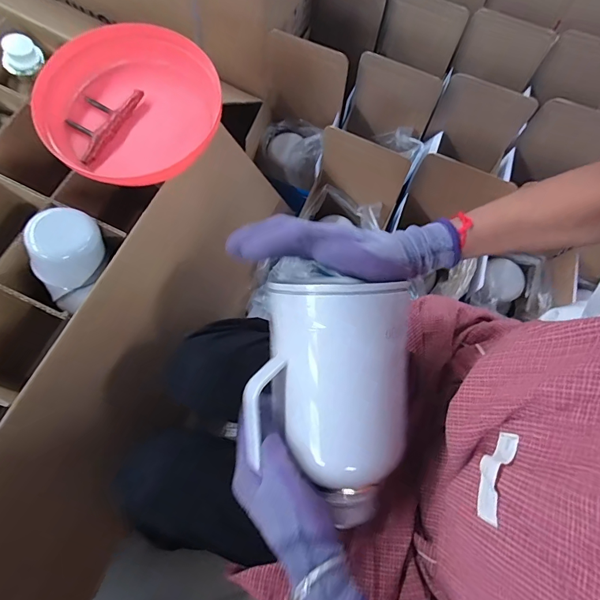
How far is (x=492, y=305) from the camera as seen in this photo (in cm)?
61.8

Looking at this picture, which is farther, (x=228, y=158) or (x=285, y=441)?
(x=228, y=158)

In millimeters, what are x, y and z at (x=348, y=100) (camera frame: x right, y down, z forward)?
(88, -359, 700)

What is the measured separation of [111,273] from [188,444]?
24.3 cm

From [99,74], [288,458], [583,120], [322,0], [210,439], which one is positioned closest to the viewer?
[288,458]

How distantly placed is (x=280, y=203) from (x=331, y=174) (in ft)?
0.33

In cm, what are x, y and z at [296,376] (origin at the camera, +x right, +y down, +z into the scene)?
(-0.3, 6.6, 33.4)

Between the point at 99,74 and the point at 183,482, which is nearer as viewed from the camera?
the point at 183,482

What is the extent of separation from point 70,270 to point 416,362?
42.3 cm

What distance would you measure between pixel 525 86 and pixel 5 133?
0.86 m

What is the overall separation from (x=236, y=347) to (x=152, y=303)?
7.56 inches

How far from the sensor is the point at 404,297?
0.32 meters

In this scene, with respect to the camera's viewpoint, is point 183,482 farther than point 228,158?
No

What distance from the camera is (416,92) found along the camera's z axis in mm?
615

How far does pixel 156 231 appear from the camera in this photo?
21.93 inches

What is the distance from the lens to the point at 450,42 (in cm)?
65.9

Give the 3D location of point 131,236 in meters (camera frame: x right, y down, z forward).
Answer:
(-0.230, -0.086, 0.532)

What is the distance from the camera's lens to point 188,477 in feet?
1.41

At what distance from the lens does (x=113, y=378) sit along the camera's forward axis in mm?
528

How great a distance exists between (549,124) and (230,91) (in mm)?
564

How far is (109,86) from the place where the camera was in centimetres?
54.0

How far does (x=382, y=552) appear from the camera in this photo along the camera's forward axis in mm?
372

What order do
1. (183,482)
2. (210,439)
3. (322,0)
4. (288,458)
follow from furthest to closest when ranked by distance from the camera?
(322,0) > (210,439) > (183,482) > (288,458)
